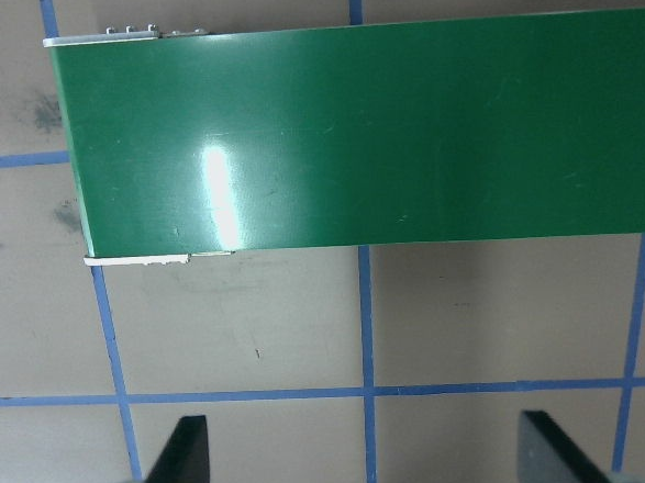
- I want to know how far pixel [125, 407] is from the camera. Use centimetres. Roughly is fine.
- 50 cm
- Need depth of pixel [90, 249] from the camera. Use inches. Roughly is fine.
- 15 in
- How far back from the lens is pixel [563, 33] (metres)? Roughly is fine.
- 0.33 m
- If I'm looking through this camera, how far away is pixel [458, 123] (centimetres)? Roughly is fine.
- 35 cm
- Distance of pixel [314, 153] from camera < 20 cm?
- Nope
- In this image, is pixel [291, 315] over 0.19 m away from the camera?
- Yep
